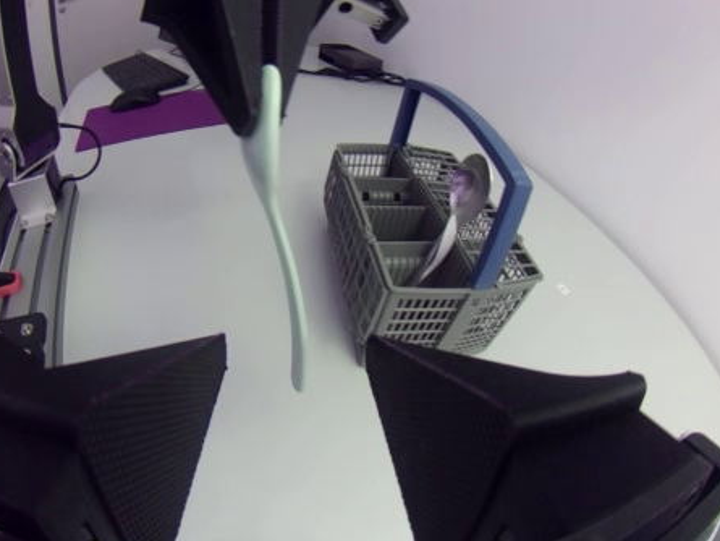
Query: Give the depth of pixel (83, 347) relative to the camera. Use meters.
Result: 0.282 m
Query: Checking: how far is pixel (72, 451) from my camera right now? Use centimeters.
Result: 3.6 cm
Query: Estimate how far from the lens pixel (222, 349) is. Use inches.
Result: 4.5 in
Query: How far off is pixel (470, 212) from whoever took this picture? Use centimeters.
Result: 29.4 cm
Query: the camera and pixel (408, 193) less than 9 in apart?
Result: No
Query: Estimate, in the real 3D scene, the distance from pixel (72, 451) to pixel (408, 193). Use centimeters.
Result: 38.2 cm
